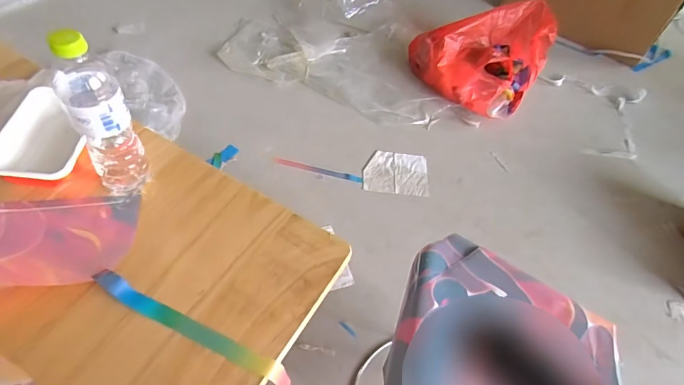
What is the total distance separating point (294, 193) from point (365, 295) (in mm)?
360

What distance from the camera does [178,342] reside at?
0.462 metres

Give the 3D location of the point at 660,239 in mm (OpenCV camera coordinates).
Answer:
(888, 131, 1214)

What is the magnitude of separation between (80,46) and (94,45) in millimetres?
1221

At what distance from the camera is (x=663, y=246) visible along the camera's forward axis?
47.13 inches

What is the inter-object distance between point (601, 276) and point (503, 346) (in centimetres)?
65.5

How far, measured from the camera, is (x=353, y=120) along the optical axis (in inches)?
54.07

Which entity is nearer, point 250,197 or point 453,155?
point 250,197

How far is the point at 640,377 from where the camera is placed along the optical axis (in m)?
0.952

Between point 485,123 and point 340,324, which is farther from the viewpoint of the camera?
point 485,123

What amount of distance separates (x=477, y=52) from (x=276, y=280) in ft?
4.265

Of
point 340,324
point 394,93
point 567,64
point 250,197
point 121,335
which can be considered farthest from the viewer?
point 567,64

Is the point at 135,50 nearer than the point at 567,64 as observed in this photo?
Yes

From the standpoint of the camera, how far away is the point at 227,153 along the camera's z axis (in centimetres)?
123.9

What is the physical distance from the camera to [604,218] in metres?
1.173

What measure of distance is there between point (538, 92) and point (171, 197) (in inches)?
57.41

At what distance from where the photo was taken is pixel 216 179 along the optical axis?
0.592 metres

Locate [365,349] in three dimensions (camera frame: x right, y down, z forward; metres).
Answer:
(0.052, 0.360, 0.970)

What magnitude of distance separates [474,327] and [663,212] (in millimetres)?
953

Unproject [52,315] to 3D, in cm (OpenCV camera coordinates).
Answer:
(-31.0, 13.2, 44.5)

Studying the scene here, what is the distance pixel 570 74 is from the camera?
1699 millimetres

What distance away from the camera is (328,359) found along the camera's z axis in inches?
35.93

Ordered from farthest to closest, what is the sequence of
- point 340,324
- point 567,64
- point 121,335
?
point 567,64
point 340,324
point 121,335
